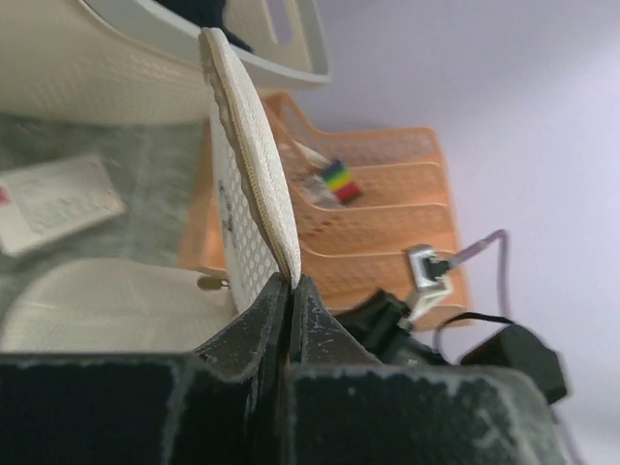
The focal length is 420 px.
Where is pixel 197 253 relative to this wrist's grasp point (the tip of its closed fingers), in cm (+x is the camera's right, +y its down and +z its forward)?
(-12.1, 0.5, 31.8)

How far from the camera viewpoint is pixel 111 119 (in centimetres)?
40.0

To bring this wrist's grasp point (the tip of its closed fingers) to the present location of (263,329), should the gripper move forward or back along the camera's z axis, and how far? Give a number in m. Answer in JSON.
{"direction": "back", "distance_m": 0.055}

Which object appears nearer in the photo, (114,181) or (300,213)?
(114,181)

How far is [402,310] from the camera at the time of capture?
376mm

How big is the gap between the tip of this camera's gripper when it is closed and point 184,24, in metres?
0.185

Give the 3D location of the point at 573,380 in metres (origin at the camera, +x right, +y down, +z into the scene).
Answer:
(0.425, 0.239, 0.665)

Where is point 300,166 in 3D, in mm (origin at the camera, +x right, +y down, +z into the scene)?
(-14, -105, 664)

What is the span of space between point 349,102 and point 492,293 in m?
0.459

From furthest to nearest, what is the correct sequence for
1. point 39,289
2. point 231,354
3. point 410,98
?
point 410,98 → point 39,289 → point 231,354

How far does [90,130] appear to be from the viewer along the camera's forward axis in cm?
40.9

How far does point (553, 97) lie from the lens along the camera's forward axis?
697 mm

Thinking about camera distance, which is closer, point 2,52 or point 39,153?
point 2,52

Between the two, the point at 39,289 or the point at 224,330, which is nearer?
the point at 224,330

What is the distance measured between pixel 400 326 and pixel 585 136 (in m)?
0.538

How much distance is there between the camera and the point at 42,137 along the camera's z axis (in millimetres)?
361

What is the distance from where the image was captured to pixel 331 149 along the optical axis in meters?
0.716

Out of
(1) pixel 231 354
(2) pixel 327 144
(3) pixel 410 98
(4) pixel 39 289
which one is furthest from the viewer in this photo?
(3) pixel 410 98

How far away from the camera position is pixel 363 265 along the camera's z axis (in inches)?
24.40

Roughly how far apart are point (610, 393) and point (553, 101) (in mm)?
481

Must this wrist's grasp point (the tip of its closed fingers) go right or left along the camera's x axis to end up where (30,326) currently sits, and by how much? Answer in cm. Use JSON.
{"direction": "left", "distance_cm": 19.5}

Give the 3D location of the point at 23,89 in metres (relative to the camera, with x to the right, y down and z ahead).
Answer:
(-0.204, -0.102, 0.296)

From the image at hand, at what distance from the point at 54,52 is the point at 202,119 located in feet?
0.940

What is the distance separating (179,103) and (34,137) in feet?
0.411

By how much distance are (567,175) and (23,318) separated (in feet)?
2.479

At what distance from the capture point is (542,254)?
693 millimetres

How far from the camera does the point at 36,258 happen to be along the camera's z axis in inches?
13.15
